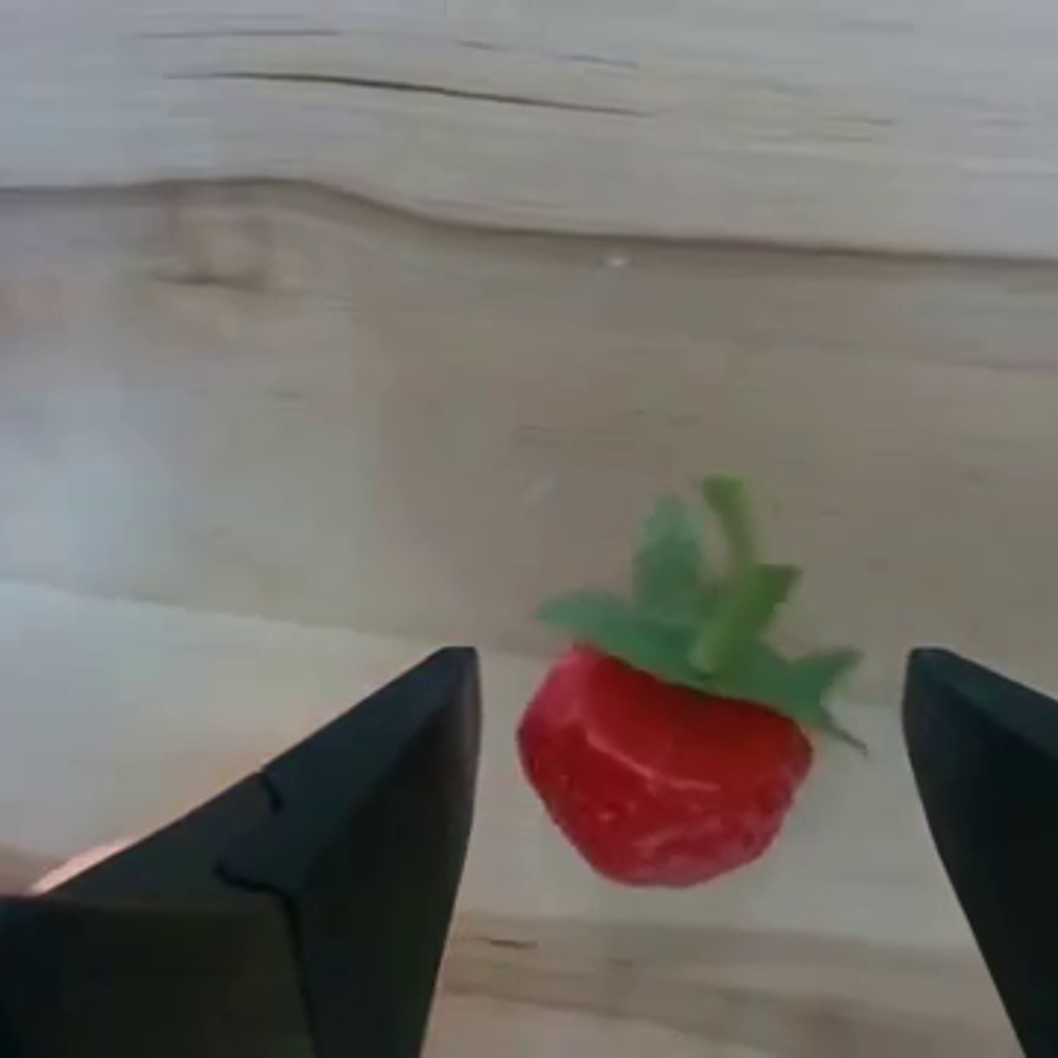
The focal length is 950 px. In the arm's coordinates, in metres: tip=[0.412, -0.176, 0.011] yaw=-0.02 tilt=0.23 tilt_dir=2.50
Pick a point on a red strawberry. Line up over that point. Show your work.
Red strawberry: pixel (662, 771)
Where the gripper would land: (729, 650)
Error right in the picture ≈ -0.007 m
Error up in the picture ≈ -0.010 m
Picture right, in the arm's axes = (cos(yaw), sin(yaw)) = (cos(-0.02), sin(-0.02)) = (1.000, -0.020)
Picture up, in the arm's axes = (-sin(yaw), cos(yaw)) = (0.020, 1.000)
Move = error right × picture right + error up × picture up = -0.007 × (1.000, -0.020) + (-0.010) × (0.020, 1.000) = (-0.007, -0.010) m
Goal = tip + move = (0.412, -0.176) + (-0.007, -0.010) = (0.405, -0.186) m
Distance to move = √((-0.007)² + (-0.010)²) = 0.012 m
Lined up before the move (within 0.02 m)? 0.012 < 0.02, so yes
